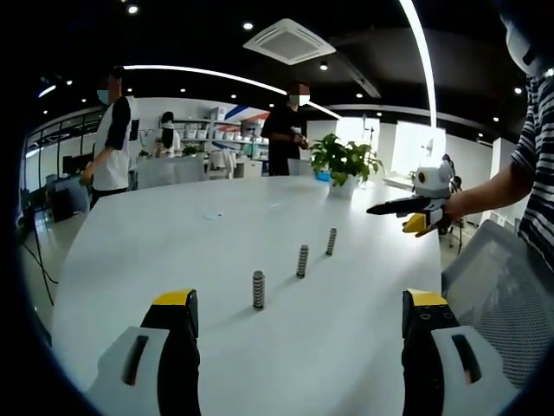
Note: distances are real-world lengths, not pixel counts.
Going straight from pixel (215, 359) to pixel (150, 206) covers 597 mm.
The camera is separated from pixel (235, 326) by 182 mm.
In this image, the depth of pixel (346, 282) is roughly 287 mm.
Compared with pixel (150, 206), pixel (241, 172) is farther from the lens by 2598 mm.
